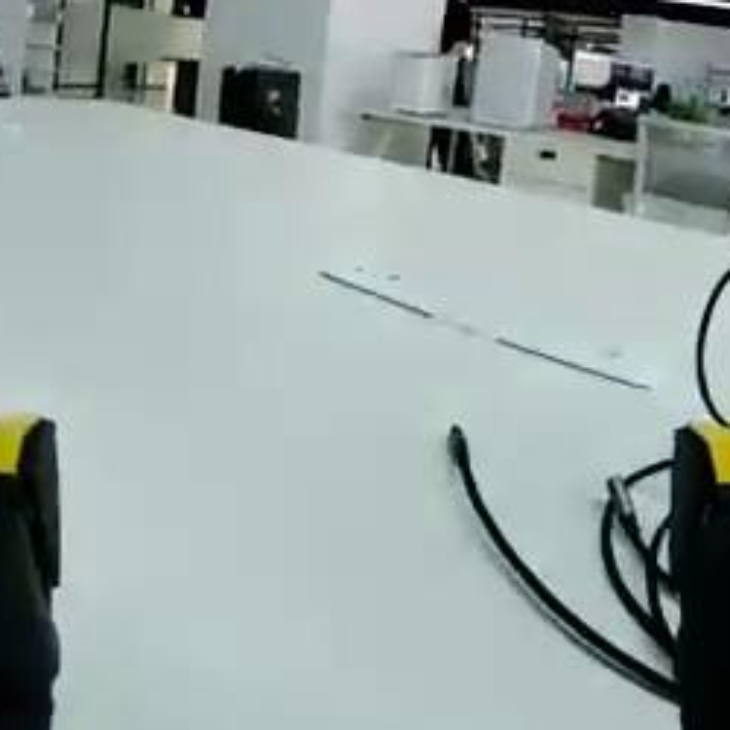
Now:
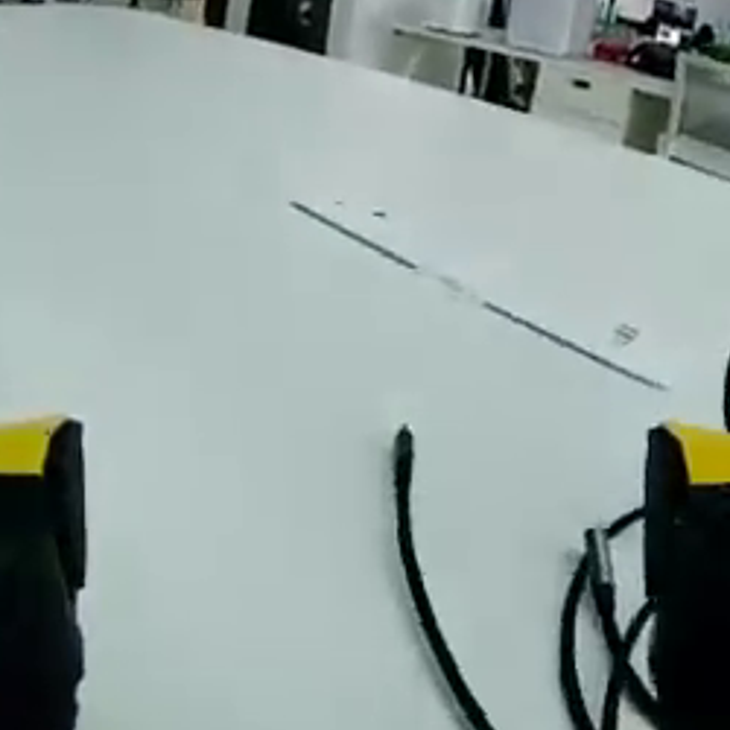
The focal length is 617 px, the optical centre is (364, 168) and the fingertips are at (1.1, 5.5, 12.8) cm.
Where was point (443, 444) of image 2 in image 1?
[484, 437]
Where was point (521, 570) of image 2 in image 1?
[564, 510]
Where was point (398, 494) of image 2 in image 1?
[462, 470]
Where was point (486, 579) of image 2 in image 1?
[541, 514]
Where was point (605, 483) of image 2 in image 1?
[616, 453]
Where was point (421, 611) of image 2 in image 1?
[495, 537]
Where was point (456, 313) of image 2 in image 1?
[473, 350]
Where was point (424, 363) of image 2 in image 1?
[457, 384]
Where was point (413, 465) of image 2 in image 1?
[467, 450]
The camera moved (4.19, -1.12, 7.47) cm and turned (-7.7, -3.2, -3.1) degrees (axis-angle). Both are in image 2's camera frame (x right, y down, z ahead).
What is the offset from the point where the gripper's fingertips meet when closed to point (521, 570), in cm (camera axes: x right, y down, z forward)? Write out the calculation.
Same point in image 1: (564, 510)
Lens distortion: noticeable, but triangulation still works here
Without the rotation = (564, 510) rotated by (7.7, 3.2, 3.1) degrees = (573, 424)
Disparity in y = 424 - 570 = -146 px
Pixels from centre = 424 - 168 = 256 px
Depth = (focal length * move down - pixels from centre * move ahead) / disparity = (617 * (-1.12) - 256 * 7.47) / (-146) = (-691.04 - 1912.32) / (-146) = -2603.36 / (-146) = 17.8 cm
Right of the camera: about 5.5 cm
Down from the camera: about 14.1 cm
From the fingertips = (right, down, depth) - fingertips = (5.5, 14.1, 17.8) - (1.1, 5.5, 12.8) = (4.4, 8.6, 5.0) cm
Would closing now pinch that exact spot? no
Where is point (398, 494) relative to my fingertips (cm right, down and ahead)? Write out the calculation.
Same point in image 1: (462, 470)
Lens distortion: noticeable, but triangulation still works here
Without the rotation = (462, 470) rotated by (7.7, 3.2, 3.1) degrees = (478, 381)
Disparity in y = 381 - 494 = -113 px
Pixels from centre = 381 - 168 = 213 px
Depth = (focal length * move down - pixels from centre * move ahead) / disparity = (617 * (-1.12) - 213 * 7.47) / (-113) = (-691.04 - 1591.11) / (-113) = -2282.15 / (-113) = 20.2 cm
Right of the camera: about 1.2 cm
Down from the camera: about 11.9 cm
From the fingertips = (right, down, depth) - fingertips = (1.2, 11.9, 20.2) - (1.1, 5.5, 12.8) = (0.1, 6.4, 7.4) cm
Would closing now pinch that exact spot? no
